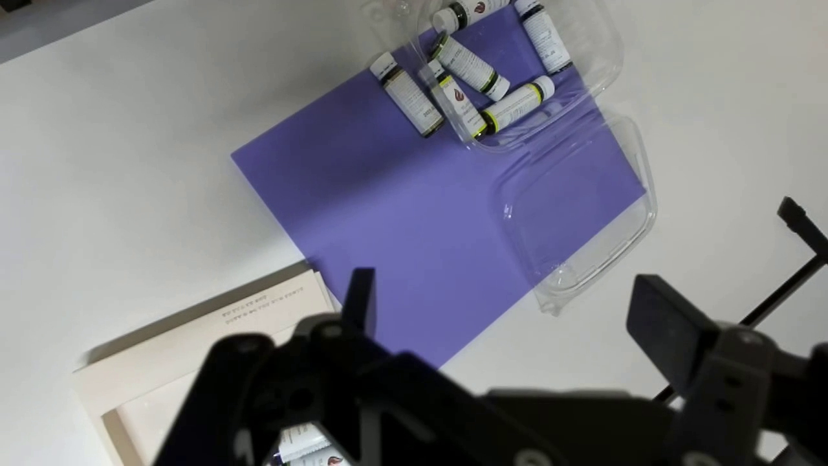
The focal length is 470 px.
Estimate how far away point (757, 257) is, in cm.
56.3
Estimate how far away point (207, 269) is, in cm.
38.5
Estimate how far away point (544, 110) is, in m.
0.472
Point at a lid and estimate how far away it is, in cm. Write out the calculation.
Position in the image: (573, 199)
Endpoints: (544, 131), (612, 264)
Span in the image = sqrt((612 - 544)^2 + (264 - 131)^2) = 149 px
Physical span: about 15.7 cm
Distance from the camera = focal length * physical span / span in the image = 470 * 15.7 / 149 = 49.5 cm
